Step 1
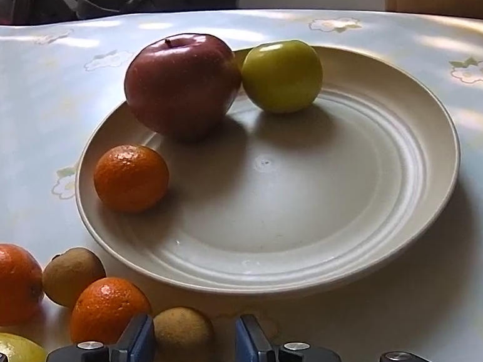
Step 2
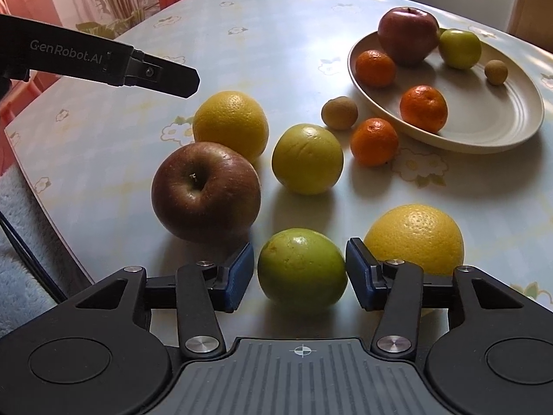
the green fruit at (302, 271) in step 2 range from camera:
129 mm
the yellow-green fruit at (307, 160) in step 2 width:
46 mm
